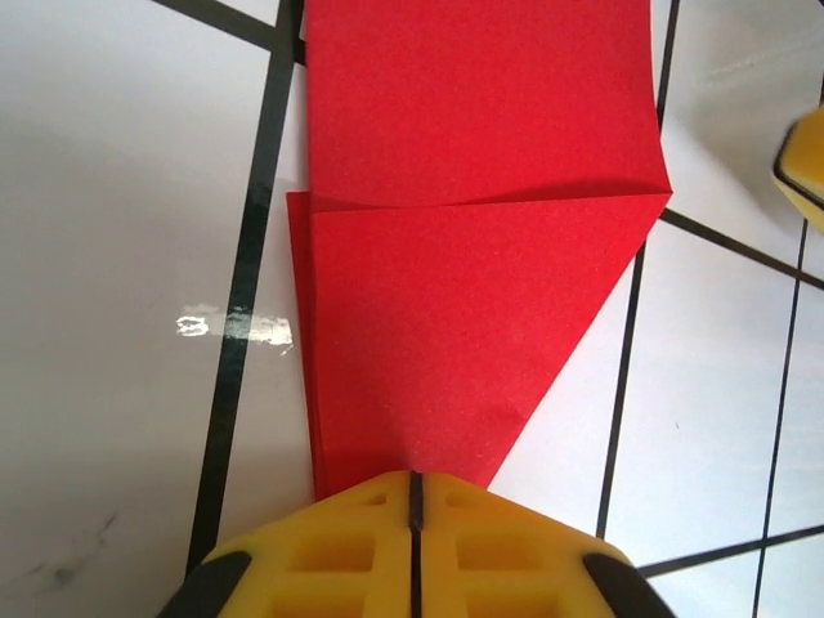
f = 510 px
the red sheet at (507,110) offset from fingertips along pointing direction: 41 mm
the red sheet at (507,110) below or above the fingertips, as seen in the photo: above
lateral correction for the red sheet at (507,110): right
